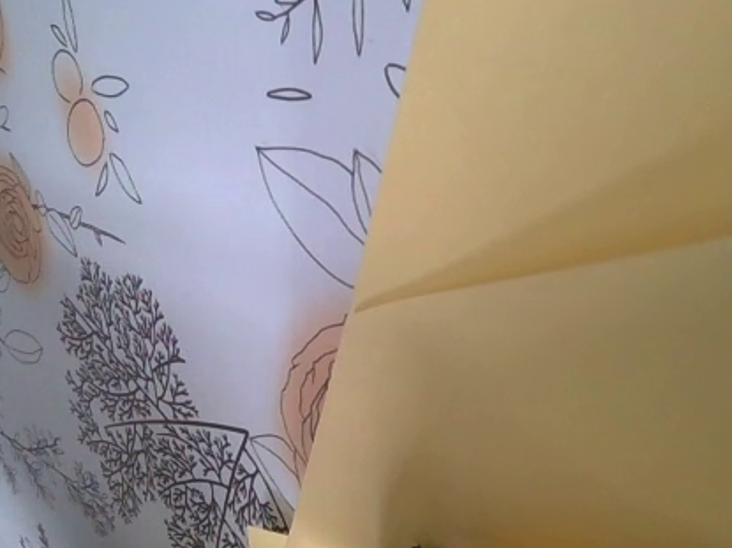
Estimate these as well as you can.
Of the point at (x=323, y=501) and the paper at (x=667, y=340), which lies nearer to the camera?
The paper at (x=667, y=340) is nearer the lens.
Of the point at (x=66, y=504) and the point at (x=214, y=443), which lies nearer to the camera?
The point at (x=214, y=443) is nearer the lens.
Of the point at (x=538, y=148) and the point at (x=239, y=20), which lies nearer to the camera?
The point at (x=538, y=148) is nearer the lens.
